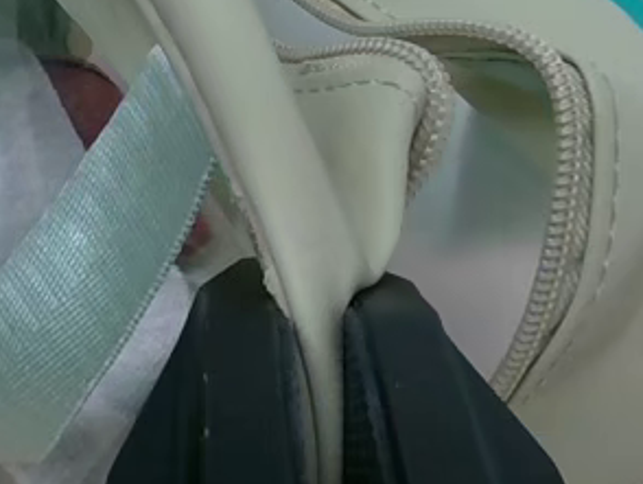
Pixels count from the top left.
depth at the surface at (324, 139) - 9.4cm
depth at the surface at (545, 110) - 9.6cm
depth at the surface at (342, 277) - 8.2cm
